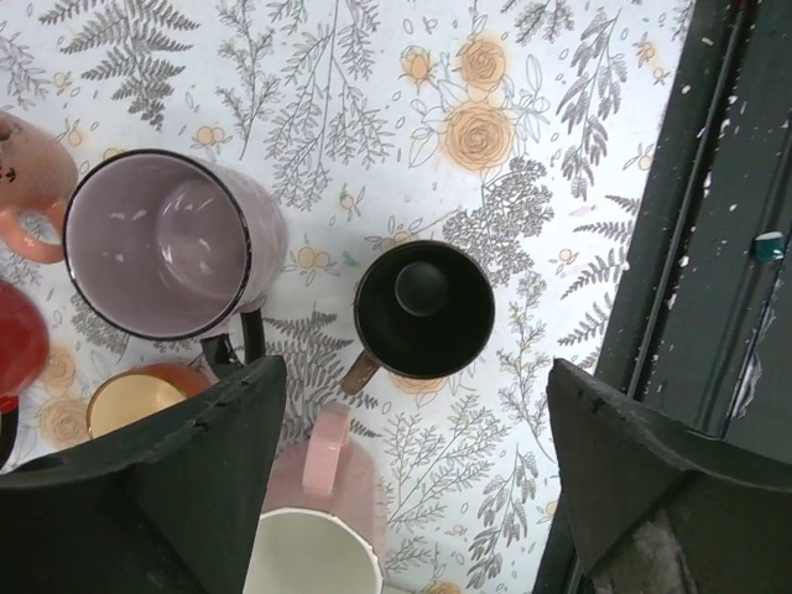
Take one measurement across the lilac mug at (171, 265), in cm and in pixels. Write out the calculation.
Real size: about 9.0 cm
Edges: (138, 336), (219, 166)
Size in the image = sqrt((219 - 138)^2 + (336 - 166)^2) = 188 px
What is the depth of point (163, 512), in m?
0.08
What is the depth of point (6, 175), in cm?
25.3
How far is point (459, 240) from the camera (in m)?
0.33
